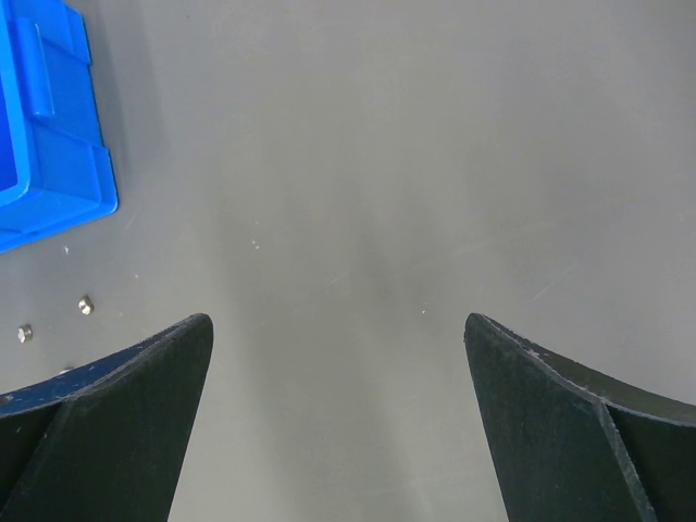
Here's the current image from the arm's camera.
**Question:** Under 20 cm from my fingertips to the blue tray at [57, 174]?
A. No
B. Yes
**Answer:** A. No

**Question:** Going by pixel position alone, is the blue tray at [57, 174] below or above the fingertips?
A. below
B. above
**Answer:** B. above

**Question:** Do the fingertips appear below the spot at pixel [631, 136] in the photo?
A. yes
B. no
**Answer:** A. yes

